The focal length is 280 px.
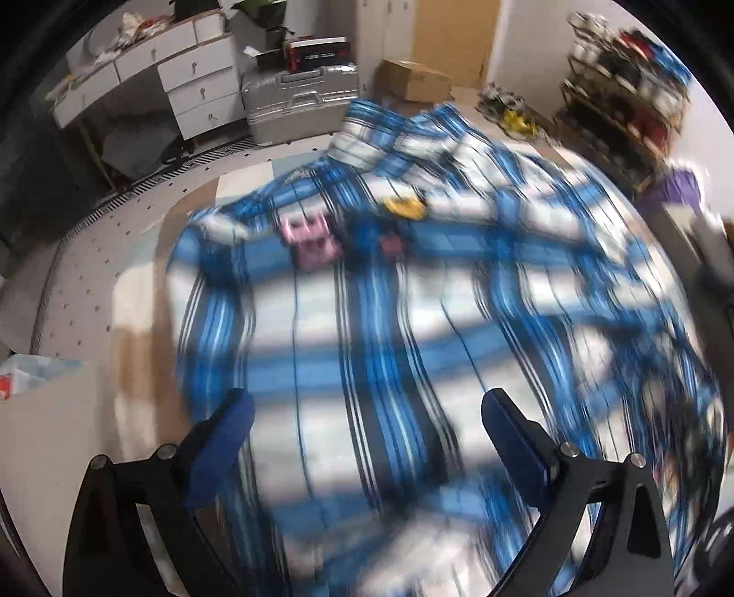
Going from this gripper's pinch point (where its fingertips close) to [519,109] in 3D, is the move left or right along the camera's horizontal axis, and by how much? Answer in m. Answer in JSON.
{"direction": "right", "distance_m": 0.866}

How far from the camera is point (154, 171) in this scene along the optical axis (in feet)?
3.142

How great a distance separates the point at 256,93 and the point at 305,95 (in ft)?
0.655

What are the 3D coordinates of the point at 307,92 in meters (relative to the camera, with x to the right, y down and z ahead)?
(-0.241, -0.866, 0.858)

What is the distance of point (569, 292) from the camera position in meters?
0.196

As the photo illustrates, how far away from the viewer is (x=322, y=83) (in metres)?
0.845

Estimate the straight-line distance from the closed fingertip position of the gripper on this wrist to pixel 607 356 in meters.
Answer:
0.201

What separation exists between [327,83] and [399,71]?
0.999 ft

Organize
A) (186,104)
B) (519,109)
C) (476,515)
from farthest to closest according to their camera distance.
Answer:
1. (519,109)
2. (186,104)
3. (476,515)

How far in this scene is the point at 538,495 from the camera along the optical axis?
0.057 meters

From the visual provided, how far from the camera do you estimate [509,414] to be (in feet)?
0.287

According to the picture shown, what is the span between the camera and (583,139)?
0.901m

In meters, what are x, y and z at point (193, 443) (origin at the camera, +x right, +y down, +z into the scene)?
(-0.052, 0.039, 0.066)

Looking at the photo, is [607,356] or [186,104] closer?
[607,356]

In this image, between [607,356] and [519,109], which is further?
[519,109]

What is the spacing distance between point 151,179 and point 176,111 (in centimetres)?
34.3

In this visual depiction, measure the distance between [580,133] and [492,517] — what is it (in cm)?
161.7

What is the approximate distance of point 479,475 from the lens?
13.8cm

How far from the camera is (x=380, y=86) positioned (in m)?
1.007

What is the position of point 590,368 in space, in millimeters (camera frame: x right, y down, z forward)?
(170, 43, 165)

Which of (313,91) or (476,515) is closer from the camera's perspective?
(476,515)

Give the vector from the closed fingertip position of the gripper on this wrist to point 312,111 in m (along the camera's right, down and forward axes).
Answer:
(-0.232, -0.861, 0.814)

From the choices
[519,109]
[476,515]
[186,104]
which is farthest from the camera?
[519,109]

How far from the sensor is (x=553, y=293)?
19.5 cm

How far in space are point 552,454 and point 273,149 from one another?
122.6 centimetres

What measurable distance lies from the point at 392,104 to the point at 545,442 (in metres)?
1.330

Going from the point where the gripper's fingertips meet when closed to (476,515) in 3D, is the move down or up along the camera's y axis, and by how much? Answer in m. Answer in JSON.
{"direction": "down", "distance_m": 0.085}
